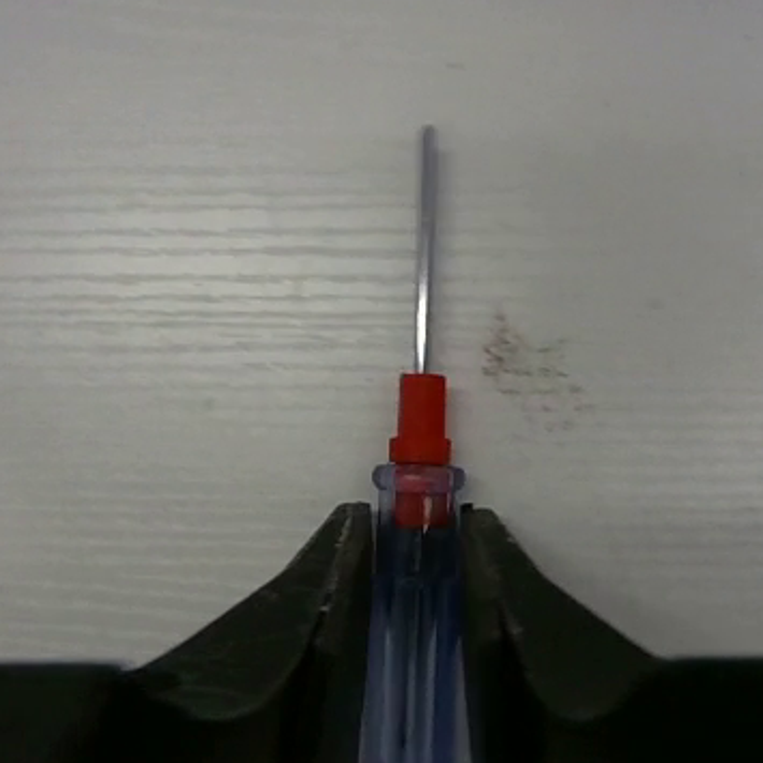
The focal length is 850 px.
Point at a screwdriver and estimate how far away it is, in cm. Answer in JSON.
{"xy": [413, 628], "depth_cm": 14.3}
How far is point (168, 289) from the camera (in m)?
0.155
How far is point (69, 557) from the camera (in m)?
0.152
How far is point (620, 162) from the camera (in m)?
0.153
